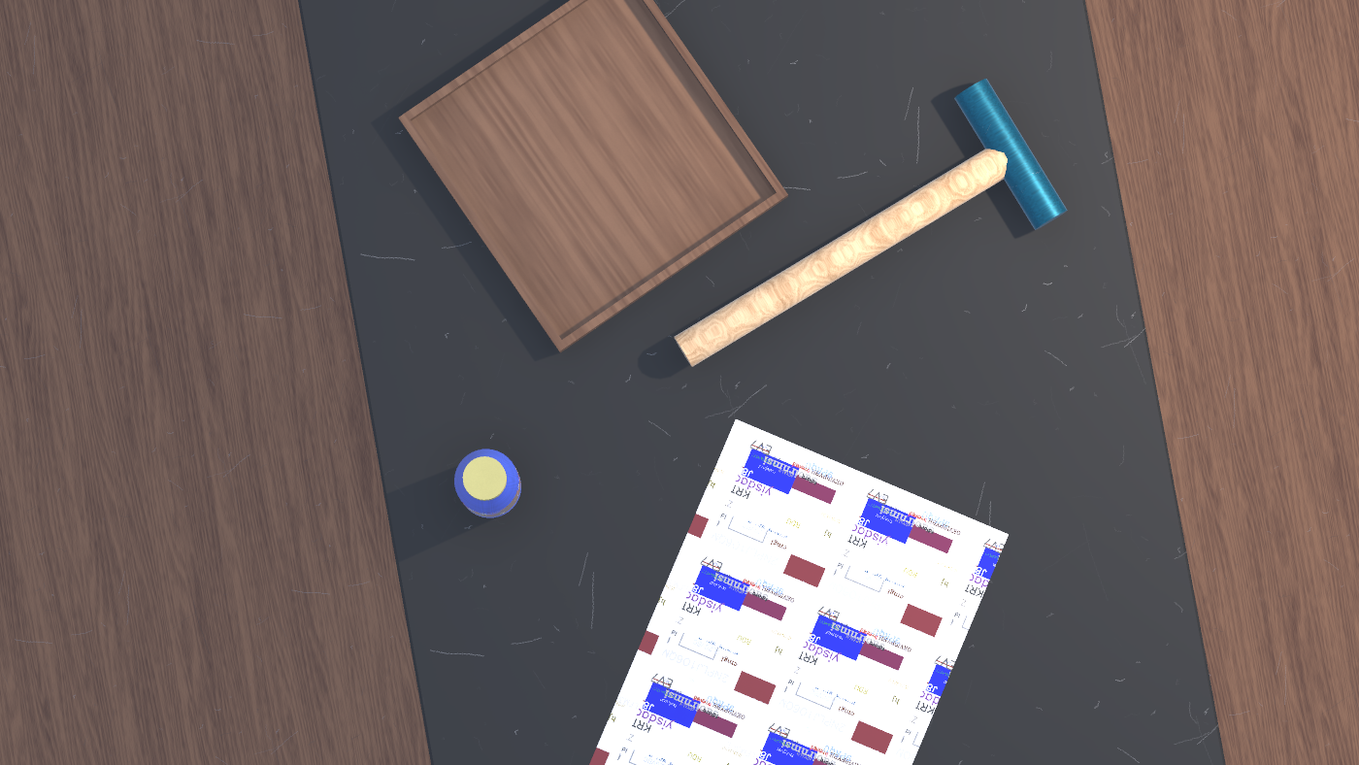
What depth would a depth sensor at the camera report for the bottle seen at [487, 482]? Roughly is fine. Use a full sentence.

The scene depth at the bottle seen at [487, 482] is 4.0 m.

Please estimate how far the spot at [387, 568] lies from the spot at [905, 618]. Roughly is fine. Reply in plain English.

Straight-line distance, the spot at [387, 568] to the spot at [905, 618]: 0.8 m.

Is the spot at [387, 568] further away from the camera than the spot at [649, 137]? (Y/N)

Y.

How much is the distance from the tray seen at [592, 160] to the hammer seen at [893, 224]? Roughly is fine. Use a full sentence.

The real-world distance between the tray seen at [592, 160] and the hammer seen at [893, 224] is approximately 0.2 m.

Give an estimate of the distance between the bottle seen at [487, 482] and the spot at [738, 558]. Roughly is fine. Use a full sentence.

A straight line from the bottle seen at [487, 482] to the spot at [738, 558] would be 0.2 m long.

